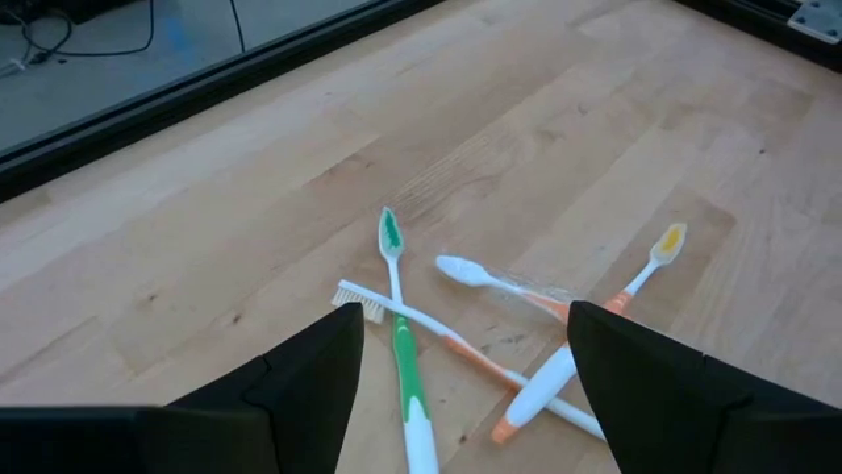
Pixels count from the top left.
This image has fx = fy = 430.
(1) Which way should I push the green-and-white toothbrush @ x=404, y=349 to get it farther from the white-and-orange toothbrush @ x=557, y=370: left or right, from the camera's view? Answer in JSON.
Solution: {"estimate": "left"}
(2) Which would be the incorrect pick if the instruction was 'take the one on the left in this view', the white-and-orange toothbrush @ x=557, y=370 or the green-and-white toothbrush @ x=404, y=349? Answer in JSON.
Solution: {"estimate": "the white-and-orange toothbrush"}
